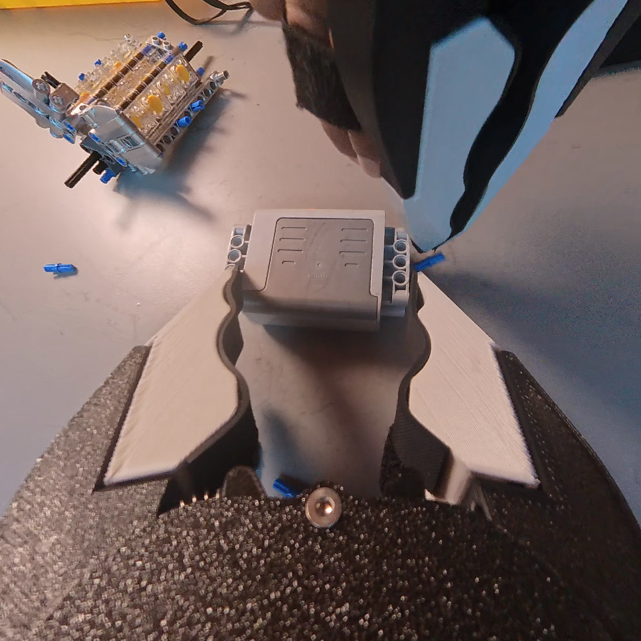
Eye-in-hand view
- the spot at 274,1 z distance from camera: 79 millimetres
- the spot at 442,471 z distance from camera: 67 millimetres
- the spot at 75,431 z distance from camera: 70 millimetres
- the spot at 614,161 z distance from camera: 170 millimetres
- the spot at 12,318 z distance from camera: 196 millimetres
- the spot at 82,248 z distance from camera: 204 millimetres
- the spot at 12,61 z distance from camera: 270 millimetres
